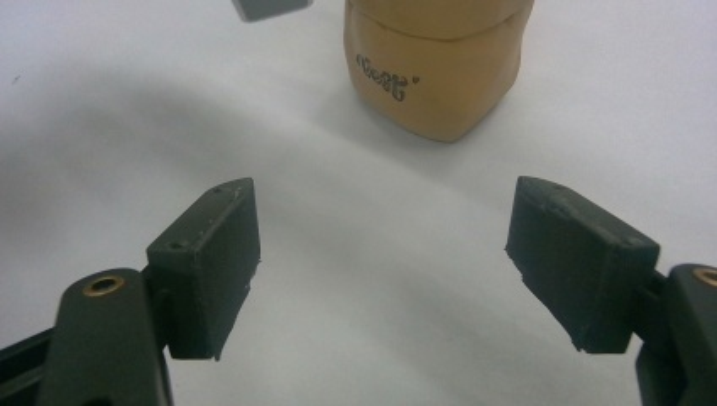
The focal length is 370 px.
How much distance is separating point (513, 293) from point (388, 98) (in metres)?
0.098

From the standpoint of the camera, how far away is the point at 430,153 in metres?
0.178

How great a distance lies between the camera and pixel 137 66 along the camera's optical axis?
250 mm

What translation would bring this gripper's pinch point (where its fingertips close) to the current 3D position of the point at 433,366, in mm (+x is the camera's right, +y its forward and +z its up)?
(18, 17, -51)

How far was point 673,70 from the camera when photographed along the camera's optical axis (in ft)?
0.600

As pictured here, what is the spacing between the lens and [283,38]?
0.801 feet

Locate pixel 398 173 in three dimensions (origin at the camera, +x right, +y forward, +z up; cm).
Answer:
(1.9, 17.5, 1.4)

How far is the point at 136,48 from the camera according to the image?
263 mm

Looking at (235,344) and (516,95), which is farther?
(516,95)

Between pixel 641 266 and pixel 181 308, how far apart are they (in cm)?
8.6

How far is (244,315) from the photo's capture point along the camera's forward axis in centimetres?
14.9

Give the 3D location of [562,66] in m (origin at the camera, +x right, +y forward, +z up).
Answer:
(0.109, 0.195, 0.073)

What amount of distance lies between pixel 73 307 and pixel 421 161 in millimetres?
144

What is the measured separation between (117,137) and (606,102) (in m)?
0.266

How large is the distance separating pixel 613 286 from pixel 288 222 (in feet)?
0.422

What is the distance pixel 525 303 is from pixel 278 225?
0.108 m

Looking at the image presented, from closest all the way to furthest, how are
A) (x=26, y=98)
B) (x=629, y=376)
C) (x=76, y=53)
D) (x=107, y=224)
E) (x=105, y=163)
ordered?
(x=629, y=376) < (x=107, y=224) < (x=105, y=163) < (x=26, y=98) < (x=76, y=53)

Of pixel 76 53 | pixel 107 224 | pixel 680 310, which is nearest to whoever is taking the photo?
pixel 680 310

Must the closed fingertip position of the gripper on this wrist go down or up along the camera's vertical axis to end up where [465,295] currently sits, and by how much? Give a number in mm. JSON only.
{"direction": "down", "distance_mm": 29}

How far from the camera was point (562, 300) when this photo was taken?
8.1 cm

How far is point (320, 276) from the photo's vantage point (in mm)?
153

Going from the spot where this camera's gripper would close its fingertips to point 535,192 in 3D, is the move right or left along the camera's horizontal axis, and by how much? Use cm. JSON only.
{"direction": "right", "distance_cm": 3.4}

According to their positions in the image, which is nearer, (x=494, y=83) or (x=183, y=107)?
(x=494, y=83)

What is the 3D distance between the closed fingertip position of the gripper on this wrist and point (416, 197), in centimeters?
5.8

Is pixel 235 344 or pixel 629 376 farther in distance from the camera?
pixel 235 344

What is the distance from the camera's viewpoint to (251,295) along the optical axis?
0.153 m

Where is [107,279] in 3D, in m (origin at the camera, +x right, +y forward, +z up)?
(-0.047, 0.068, -0.014)
